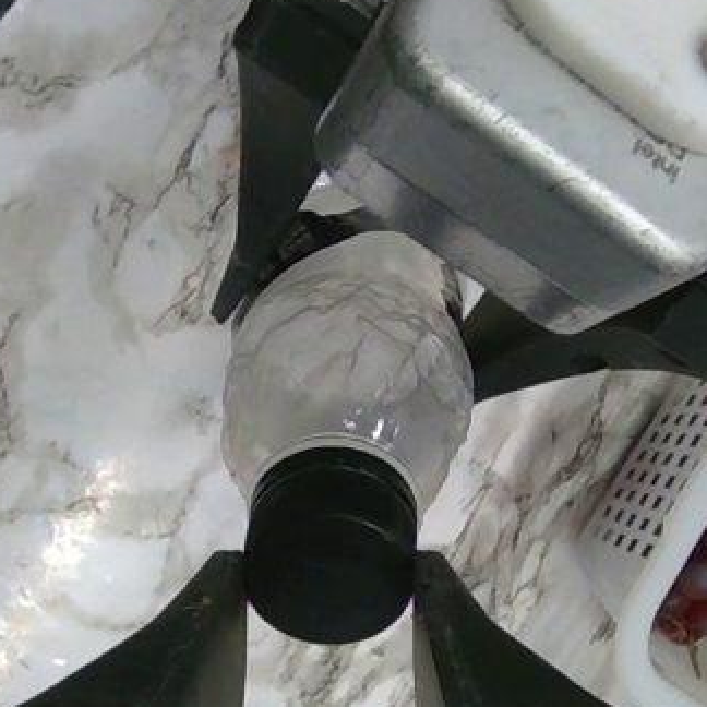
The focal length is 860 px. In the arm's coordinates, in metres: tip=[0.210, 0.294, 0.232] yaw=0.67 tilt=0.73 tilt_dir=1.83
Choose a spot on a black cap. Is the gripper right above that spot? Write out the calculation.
Black cap: at (328, 555)
Spot straight below the gripper: (331, 573)
Offset right in the picture ≈ -0.004 m
Offset up in the picture ≈ 0.007 m
Picture right, in the arm's axes = (cos(yaw), sin(yaw)) = (cos(0.67), sin(0.67)) = (0.784, 0.621)
Picture up, in the arm's axes = (-sin(yaw), cos(yaw)) = (-0.621, 0.784)
Move = offset right * picture right + offset up * picture up = -0.004 * (0.784, 0.621) + 0.007 * (-0.621, 0.784) = (-0.007, 0.003) m
New position = tip + move = (0.210, 0.294) + (-0.007, 0.003) = (0.203, 0.297) m
Distance to move = sqrt((-0.007)^2 + 0.003^2) = 0.008 m
Lined up (within 0.02 m)? 0.008 < 0.02, so yes
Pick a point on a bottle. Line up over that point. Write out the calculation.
Bottle: at (345, 380)
Spot straight below the gripper: (331, 573)
Offset right in the picture ≈ 0.011 m
Offset up in the picture ≈ 0.030 m
Picture right, in the arm's axes = (cos(yaw), sin(yaw)) = (cos(0.67), sin(0.67)) = (0.784, 0.621)
Picture up, in the arm's axes = (-sin(yaw), cos(yaw)) = (-0.621, 0.784)
Move = offset right * picture right + offset up * picture up = 0.011 * (0.784, 0.621) + 0.030 * (-0.621, 0.784) = (-0.010, 0.030) m
New position = tip + move = (0.210, 0.294) + (-0.010, 0.030) = (0.200, 0.324) m
Distance to move = sqrt((-0.010)^2 + 0.030^2) = 0.032 m
Lined up before moving (within 0.02 m)? 0.032 >= 0.02, so no
